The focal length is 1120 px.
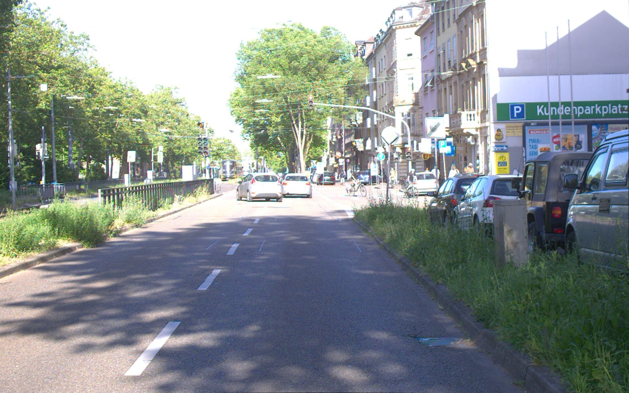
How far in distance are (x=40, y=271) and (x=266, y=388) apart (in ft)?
31.3

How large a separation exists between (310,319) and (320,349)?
6.59 feet

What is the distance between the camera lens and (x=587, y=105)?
6483 centimetres

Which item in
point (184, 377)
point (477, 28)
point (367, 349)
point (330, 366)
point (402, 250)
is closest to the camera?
point (184, 377)

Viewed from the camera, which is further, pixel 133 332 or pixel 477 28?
pixel 477 28

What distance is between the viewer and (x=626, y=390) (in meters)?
6.56

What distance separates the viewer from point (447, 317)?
12355 millimetres

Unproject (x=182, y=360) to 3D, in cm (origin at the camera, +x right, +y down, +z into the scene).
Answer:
(-107, 138, 928)

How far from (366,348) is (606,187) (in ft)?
18.4

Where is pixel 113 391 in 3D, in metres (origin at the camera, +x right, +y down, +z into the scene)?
(-1.40, 1.39, 7.92)

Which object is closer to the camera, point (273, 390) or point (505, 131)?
point (273, 390)

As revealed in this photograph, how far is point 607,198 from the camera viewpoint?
14.1 metres

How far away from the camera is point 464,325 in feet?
38.9

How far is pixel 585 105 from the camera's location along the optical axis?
213 feet

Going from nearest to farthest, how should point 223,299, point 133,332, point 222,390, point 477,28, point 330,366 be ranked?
point 222,390
point 330,366
point 133,332
point 223,299
point 477,28

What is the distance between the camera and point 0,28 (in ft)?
192

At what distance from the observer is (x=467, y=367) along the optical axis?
29.9 ft

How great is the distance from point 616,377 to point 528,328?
2.67 m

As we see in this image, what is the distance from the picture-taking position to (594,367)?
275 inches

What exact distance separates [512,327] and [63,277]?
838 cm

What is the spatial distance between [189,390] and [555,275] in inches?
172

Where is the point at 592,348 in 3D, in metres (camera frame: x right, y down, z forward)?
(1.88, 1.04, 7.53)

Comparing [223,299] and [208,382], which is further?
[223,299]
